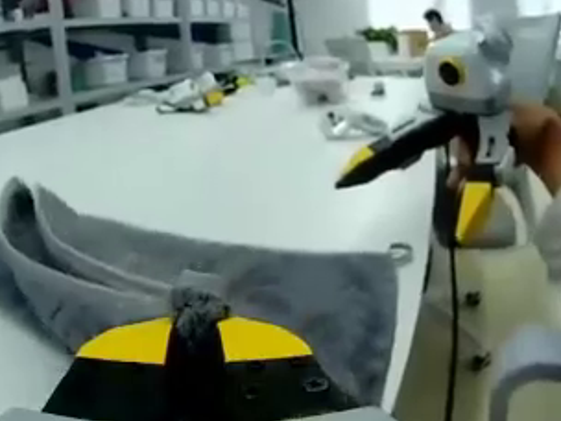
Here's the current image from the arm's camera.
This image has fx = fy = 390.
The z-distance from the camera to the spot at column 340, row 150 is 66.4cm.
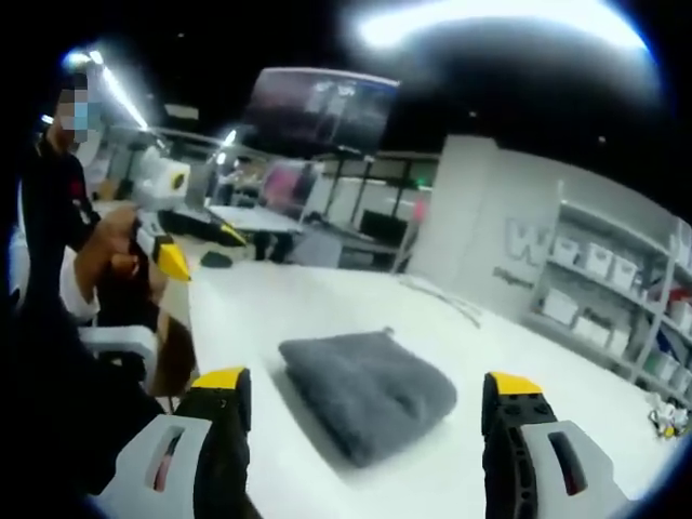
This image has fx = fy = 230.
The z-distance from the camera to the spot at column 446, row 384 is 25.7cm.
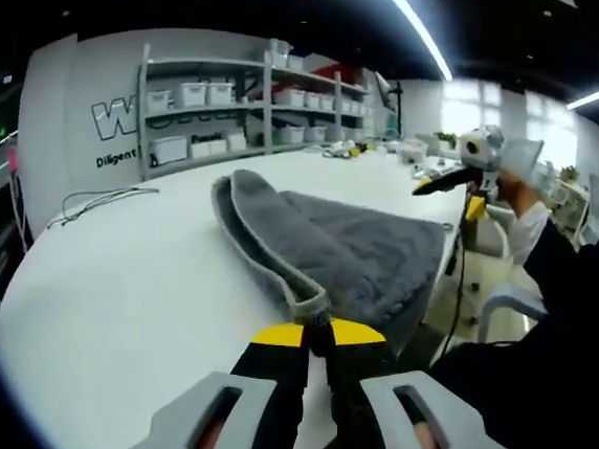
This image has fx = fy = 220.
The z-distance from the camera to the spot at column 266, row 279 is 23.7cm.
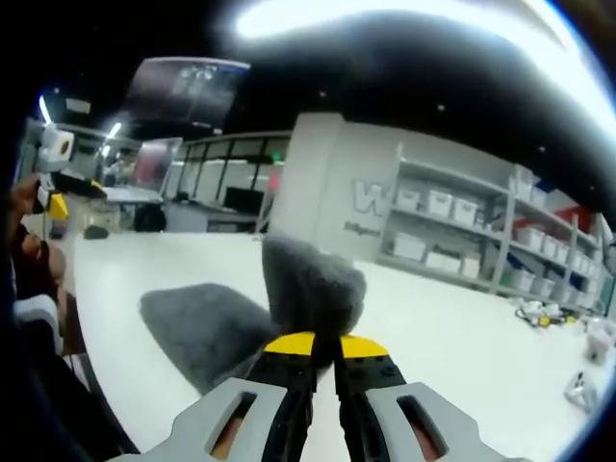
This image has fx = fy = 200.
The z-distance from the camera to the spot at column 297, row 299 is 12.9cm.
